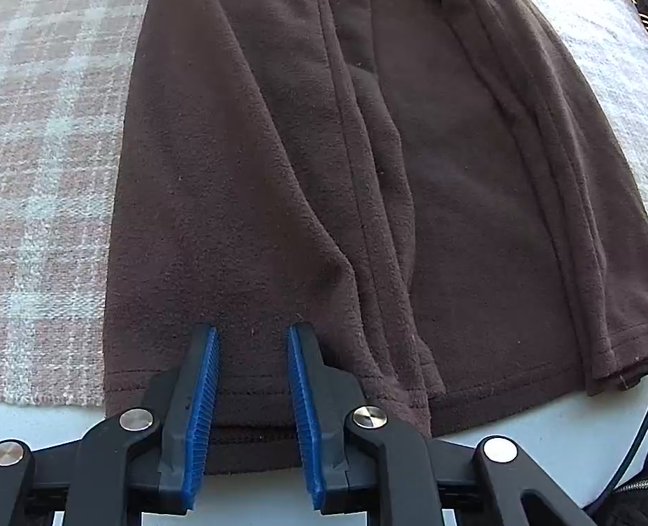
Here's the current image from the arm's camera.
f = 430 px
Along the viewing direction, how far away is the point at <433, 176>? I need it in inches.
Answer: It's 7.3 inches away.
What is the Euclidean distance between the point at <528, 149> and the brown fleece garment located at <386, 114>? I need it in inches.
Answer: Roughly 3.1 inches in a straight line.
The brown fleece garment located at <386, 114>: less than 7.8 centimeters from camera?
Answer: no
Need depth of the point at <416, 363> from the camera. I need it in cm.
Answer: Maybe 14.3 centimeters.
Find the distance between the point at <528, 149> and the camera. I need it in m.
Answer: About 0.198 meters.
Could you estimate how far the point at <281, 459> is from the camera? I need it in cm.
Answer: Its depth is about 13.0 centimeters.
